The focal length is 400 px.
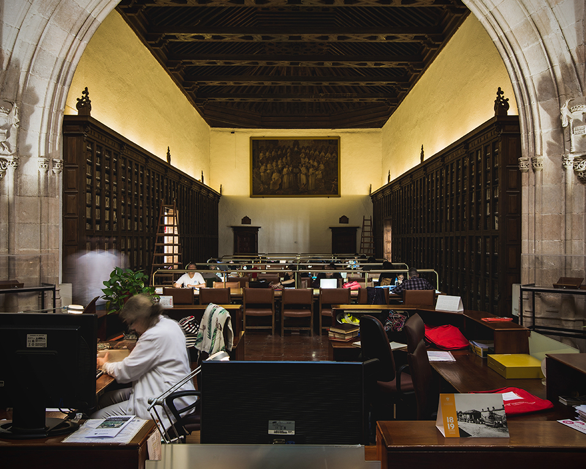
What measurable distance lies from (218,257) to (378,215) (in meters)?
8.65

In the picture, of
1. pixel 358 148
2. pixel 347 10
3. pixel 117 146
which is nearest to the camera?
pixel 117 146

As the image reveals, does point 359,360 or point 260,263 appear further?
point 260,263

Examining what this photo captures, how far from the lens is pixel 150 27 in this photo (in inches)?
454

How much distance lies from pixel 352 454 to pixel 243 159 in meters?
20.3

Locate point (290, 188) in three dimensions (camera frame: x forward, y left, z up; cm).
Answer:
(2119, 15, 246)

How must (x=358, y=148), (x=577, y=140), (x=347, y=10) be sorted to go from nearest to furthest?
(x=577, y=140) → (x=347, y=10) → (x=358, y=148)

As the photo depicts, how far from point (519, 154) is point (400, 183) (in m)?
8.38

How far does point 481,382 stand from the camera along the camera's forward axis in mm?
3119

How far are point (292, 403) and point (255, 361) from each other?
236 mm

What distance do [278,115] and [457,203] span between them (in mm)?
13288

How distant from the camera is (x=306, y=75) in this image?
16766mm

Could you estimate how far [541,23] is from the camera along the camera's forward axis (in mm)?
5391

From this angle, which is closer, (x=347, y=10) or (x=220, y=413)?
(x=220, y=413)

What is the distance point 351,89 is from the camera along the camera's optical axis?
731 inches

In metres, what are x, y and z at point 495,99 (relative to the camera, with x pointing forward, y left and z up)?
(7.99, -4.09, 2.73)

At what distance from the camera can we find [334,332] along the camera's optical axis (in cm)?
472

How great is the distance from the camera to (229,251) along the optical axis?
21.3 metres

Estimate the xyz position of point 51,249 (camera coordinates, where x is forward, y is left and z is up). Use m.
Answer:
(5.75, 3.52, -0.21)

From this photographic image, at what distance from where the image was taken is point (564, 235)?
543 centimetres

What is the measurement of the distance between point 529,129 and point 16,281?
750 cm

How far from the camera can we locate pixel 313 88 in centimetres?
1836

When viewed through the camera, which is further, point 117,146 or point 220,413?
point 117,146
